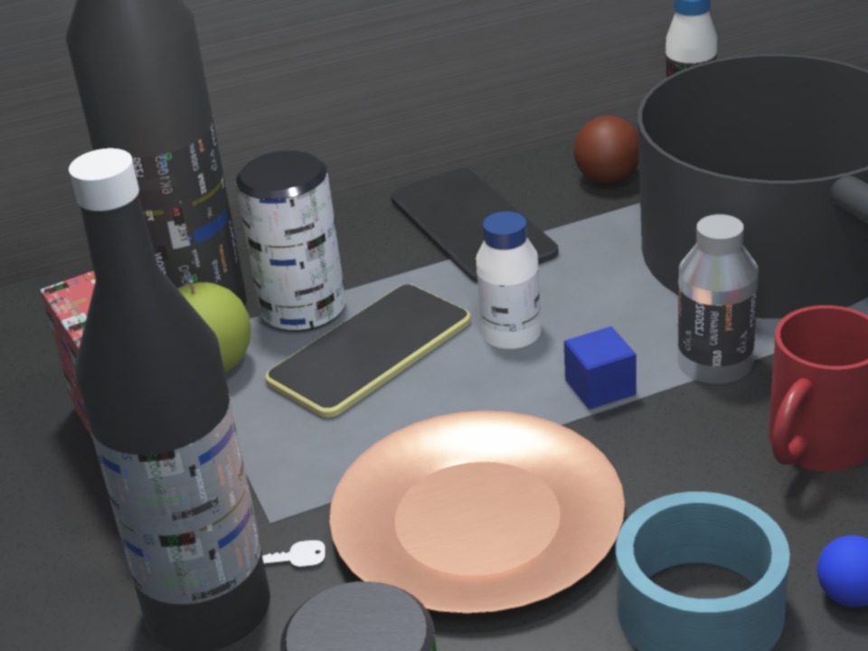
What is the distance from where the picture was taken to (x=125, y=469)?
77.7 centimetres

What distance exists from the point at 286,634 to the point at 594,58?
0.942m

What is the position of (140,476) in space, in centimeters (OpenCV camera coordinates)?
(-15.4, 7.9, 77.6)

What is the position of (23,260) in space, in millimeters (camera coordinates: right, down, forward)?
(-411, -65, 1481)

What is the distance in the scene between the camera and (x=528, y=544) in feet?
2.942

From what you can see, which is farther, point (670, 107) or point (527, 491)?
point (670, 107)

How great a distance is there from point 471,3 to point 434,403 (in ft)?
2.033

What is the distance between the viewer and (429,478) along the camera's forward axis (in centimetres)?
95.3

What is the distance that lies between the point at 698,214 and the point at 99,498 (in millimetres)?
456

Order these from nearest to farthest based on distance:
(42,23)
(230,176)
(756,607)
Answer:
(756,607)
(42,23)
(230,176)

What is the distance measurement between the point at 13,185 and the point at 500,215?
0.606m

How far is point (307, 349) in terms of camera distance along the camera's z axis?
107.2 cm

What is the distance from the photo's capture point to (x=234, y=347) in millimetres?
1040

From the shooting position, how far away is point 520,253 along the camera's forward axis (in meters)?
1.029

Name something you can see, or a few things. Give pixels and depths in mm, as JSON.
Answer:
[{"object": "phone", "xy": [461, 216], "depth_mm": 1205}, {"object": "bottle", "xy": [717, 304], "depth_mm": 976}]

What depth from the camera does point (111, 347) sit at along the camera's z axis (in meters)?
0.742

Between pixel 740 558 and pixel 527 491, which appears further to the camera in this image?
pixel 527 491

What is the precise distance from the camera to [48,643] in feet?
2.852
